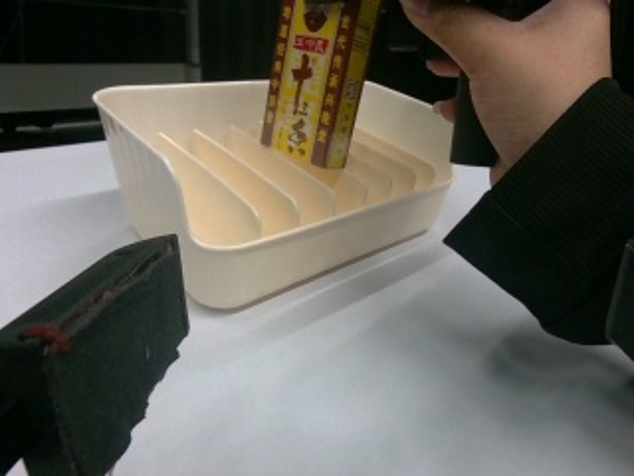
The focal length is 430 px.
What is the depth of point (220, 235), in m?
0.25
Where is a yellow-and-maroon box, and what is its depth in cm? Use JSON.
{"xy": [325, 28], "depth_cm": 25.5}
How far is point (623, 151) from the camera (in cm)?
16.2
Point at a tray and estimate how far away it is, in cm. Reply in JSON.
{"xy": [274, 219], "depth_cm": 25.0}
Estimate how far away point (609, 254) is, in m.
0.17
